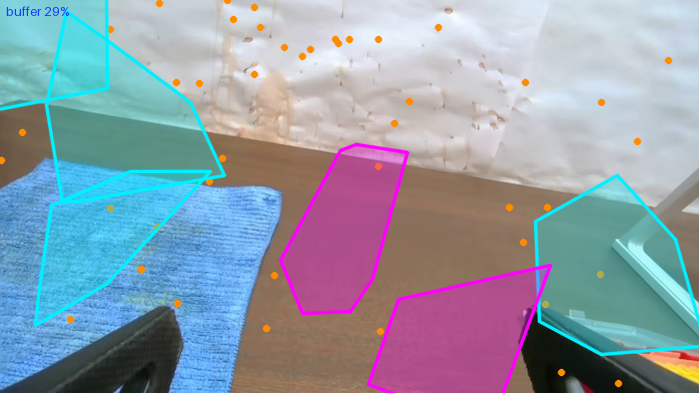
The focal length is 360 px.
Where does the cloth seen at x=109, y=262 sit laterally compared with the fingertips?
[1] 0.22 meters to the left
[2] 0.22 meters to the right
1
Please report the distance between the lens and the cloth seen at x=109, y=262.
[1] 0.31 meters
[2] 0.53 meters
1
